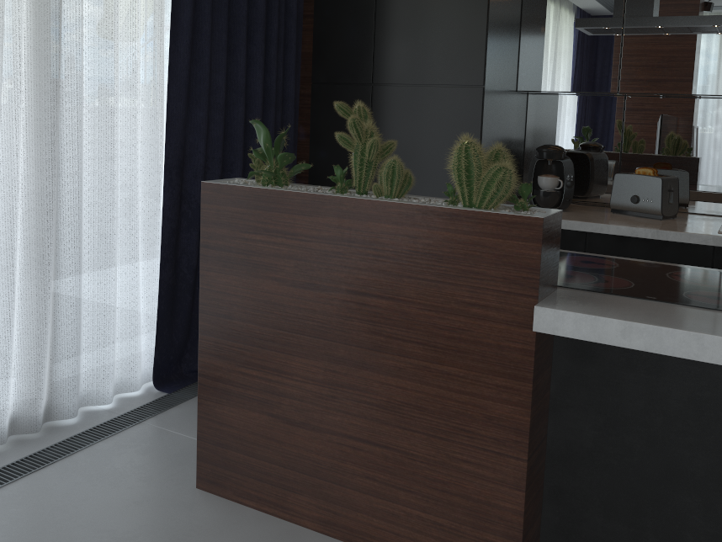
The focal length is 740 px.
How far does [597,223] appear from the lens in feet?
10.2

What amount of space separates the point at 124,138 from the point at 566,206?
6.50 ft

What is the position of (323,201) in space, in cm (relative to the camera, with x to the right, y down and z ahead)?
(-10, -19, 201)

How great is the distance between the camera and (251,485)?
7.53 ft

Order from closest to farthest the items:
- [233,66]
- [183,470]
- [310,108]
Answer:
1. [183,470]
2. [233,66]
3. [310,108]

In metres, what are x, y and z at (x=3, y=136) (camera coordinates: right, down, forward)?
(-1.18, -0.44, 2.43)

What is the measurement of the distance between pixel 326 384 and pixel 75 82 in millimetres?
1446

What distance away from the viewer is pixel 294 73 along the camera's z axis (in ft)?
11.9

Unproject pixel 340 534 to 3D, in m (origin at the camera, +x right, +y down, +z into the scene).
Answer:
(-0.06, 0.73, 2.16)

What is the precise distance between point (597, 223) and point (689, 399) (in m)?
1.42

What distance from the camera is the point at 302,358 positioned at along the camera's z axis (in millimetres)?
2128

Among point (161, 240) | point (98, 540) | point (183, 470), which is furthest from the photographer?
point (161, 240)

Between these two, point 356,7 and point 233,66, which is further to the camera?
point 356,7

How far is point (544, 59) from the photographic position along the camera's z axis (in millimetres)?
3597

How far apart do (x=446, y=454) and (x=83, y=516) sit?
1080 mm

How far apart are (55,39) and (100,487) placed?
148cm

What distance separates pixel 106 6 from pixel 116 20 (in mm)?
61

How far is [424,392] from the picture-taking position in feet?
6.41

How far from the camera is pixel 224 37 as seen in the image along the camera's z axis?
315cm

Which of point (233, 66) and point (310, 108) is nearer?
point (233, 66)

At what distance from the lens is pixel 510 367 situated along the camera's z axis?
183 cm

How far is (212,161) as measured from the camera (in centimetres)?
325

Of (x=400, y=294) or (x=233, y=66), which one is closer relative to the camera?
(x=400, y=294)
